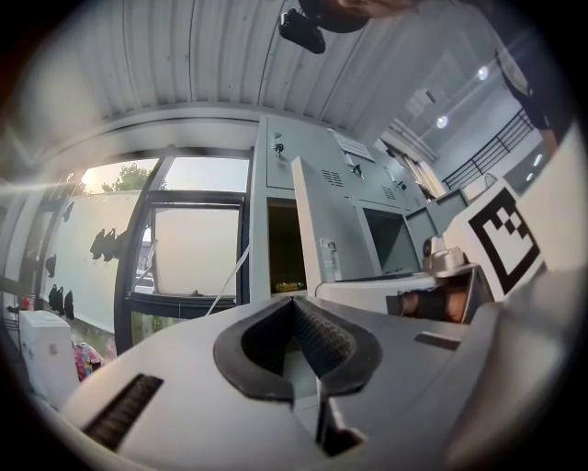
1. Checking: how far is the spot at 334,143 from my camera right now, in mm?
approximately 538 millimeters
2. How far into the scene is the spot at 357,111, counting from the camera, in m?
approximately 1.266 meters
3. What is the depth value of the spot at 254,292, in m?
approximately 0.222 meters
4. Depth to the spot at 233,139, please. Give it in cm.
approximately 121.0 centimeters
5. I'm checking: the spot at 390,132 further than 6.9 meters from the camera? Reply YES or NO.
NO
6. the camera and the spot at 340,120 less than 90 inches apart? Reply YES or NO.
YES
